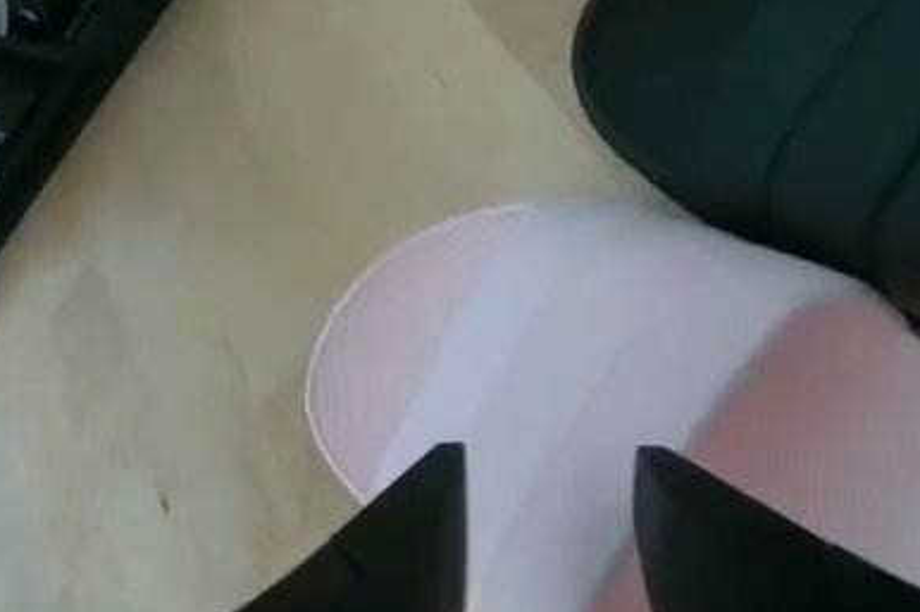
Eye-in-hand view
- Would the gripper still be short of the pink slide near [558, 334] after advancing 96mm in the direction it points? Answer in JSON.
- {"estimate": false}
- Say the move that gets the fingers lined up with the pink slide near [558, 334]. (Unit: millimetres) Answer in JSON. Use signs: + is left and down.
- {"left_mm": -3, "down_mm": -8}
